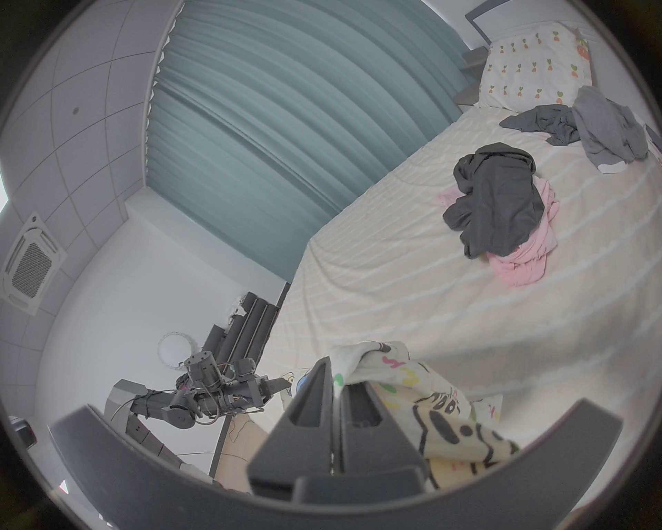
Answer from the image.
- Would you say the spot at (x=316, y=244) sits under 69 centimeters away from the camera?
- no
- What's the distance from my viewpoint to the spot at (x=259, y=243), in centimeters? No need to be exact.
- Around 230 centimeters.
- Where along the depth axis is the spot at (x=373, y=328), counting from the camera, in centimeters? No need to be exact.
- 48 centimeters from the camera.
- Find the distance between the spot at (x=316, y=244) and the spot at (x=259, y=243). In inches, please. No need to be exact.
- About 49 inches.
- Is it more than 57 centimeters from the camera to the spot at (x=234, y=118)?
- yes
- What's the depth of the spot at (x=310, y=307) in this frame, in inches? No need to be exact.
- The depth is 34 inches.
